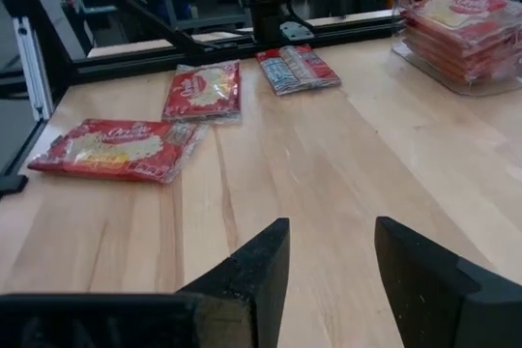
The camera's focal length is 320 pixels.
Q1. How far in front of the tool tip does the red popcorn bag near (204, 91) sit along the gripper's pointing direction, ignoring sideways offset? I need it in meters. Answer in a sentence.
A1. The approach depth from the fingertips to the red popcorn bag near (204, 91) is about 0.371 m.

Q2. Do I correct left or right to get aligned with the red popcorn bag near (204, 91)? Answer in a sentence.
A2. In this image, the red popcorn bag near (204, 91) sits on the gripper's left.

